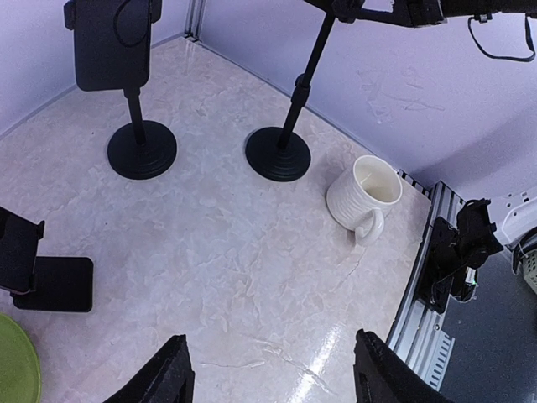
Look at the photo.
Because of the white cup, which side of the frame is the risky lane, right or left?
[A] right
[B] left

A

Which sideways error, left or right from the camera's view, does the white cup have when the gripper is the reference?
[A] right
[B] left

A

